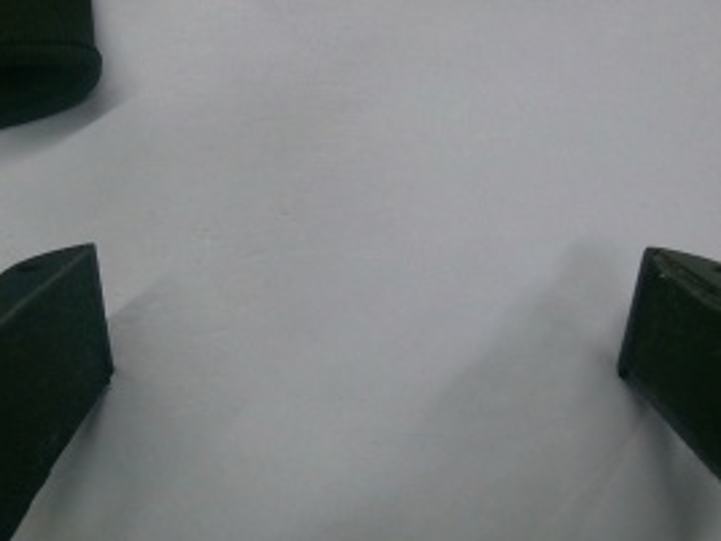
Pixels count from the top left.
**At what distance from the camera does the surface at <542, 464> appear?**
9.5cm

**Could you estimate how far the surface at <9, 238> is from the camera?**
10.6cm

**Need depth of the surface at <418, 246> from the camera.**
11.1cm

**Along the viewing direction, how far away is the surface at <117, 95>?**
12.2cm

